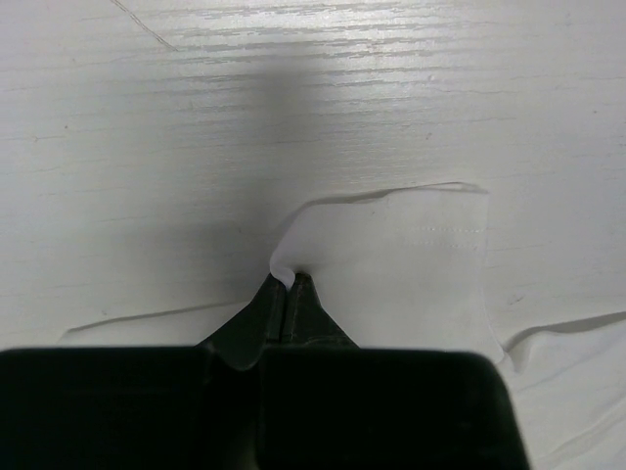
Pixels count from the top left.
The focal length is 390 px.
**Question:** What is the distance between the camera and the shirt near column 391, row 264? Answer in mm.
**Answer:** 149 mm

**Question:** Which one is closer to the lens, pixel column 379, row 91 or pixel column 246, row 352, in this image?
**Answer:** pixel column 246, row 352

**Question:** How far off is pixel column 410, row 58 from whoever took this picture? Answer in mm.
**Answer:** 122 mm

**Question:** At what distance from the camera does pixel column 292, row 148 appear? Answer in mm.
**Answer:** 131 mm

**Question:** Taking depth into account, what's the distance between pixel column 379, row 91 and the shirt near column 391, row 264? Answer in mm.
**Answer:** 64 mm

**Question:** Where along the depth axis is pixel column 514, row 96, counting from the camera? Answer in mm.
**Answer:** 128 mm

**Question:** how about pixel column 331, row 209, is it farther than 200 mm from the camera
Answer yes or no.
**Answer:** no

